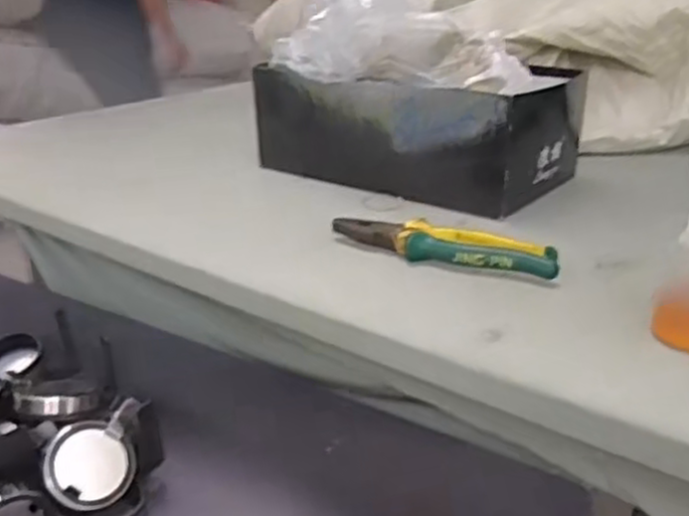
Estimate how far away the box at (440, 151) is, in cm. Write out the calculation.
Edges: (257, 140), (579, 142)
Real span across the view ≈ 36.2 cm
Apparent span = √((579 - 257)² + (142 - 140)²) = 322 px
Focal length ≈ 730 px
Depth = focal length · real span / apparent span = 730 · 36.2 / 322 = 82.1 cm
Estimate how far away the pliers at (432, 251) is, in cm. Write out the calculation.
Edges: (333, 231), (559, 260)
Real span across the view ≈ 19.2 cm
Apparent span = √((559 - 333)² + (260 - 231)²) = 228 px
Depth = focal length · real span / apparent span = 730 · 19.2 / 228 = 61.5 cm
